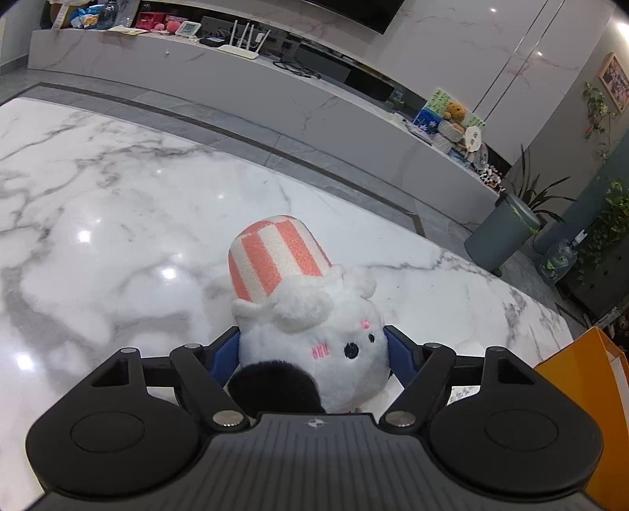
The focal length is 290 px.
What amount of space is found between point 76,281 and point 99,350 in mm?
53

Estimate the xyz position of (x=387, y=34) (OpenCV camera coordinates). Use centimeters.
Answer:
(36.4, -116.4, 112.3)

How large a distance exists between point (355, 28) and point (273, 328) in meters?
1.589

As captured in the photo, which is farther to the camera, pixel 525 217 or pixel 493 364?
pixel 525 217

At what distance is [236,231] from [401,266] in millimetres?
177

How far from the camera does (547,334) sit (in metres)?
0.393

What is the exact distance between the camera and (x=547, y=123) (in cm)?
126.7

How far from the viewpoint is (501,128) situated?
137.9cm

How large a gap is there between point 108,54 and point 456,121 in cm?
195.9

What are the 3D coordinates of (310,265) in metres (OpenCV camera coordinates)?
(-0.002, 0.001, 0.132)

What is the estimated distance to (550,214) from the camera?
1.343 meters

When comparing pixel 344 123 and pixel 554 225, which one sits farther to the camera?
pixel 554 225

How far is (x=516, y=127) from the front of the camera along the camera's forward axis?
1.349 metres

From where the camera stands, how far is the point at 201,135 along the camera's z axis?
1.057 meters

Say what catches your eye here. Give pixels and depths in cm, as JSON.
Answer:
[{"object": "marble table", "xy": [118, 236], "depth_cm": 18.3}, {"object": "plush toy", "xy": [315, 334], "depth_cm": 11.5}]

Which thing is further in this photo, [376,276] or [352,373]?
[376,276]

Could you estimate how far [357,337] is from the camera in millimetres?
119

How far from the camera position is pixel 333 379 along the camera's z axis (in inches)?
4.45
